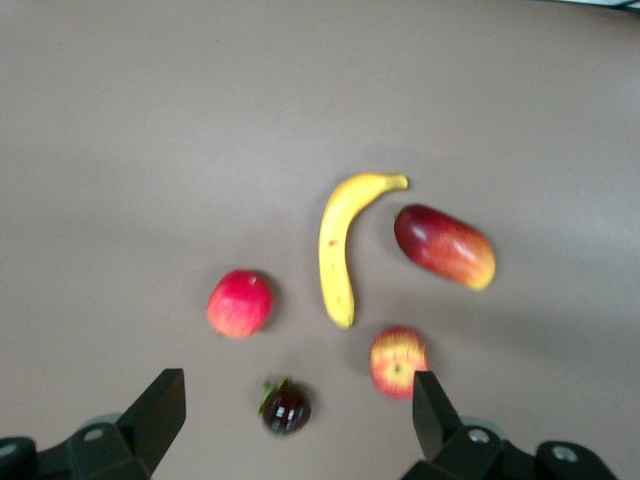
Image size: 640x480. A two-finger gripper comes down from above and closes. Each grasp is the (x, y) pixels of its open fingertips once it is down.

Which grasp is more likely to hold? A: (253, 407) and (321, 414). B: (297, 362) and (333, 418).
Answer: A

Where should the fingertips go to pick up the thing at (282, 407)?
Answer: [[256, 388], [316, 421]]

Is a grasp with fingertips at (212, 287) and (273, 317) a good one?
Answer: Yes

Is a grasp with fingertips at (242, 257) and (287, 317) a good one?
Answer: No

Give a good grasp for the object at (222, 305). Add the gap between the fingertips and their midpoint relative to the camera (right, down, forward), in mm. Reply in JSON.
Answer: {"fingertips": [[221, 272], [263, 333]], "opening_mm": 90, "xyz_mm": [-98, 71, 472]}

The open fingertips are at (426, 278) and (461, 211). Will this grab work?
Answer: Yes

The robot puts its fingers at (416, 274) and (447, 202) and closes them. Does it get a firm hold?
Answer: Yes

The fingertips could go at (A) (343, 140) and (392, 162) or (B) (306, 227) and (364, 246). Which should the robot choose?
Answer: B

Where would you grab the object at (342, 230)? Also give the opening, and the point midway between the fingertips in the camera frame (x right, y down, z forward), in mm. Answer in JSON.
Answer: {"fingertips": [[313, 228], [357, 245]], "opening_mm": 56, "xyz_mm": [15, -9, 468]}

